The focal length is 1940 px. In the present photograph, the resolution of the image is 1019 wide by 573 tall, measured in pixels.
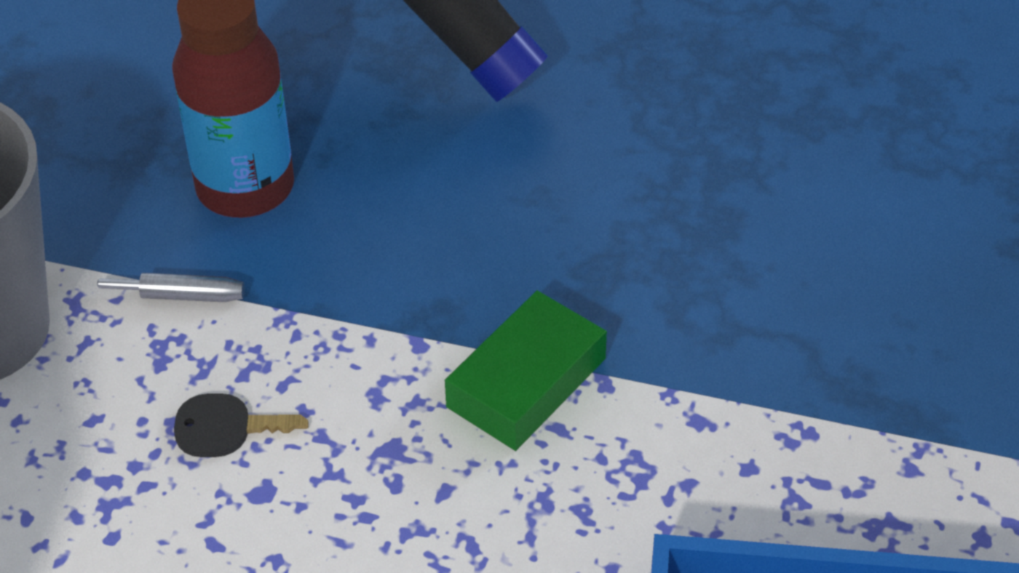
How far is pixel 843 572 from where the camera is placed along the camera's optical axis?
65.8 centimetres

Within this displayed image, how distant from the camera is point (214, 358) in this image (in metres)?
0.758

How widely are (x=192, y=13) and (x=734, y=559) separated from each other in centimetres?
29.4

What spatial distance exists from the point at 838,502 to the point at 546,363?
120 millimetres

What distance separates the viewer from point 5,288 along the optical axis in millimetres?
713

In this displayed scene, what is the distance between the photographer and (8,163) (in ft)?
2.418

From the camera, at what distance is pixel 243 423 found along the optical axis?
0.733 meters

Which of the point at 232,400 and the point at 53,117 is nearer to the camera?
the point at 232,400

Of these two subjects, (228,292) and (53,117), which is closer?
(228,292)

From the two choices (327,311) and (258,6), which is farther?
(258,6)

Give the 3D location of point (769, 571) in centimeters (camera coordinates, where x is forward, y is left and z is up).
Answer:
(66.2, -8.9, -9.8)

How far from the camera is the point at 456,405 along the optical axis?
73.4cm

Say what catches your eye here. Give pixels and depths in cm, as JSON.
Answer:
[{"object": "key", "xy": [224, 425], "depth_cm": 73.2}, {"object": "block", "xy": [525, 369], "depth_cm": 73.0}]

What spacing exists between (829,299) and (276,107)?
9.26 inches

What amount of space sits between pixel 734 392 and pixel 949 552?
10.3cm

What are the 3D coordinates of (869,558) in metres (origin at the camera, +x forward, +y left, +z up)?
(0.654, -0.122, -0.092)

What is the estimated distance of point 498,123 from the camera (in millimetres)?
844

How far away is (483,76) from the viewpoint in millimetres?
827
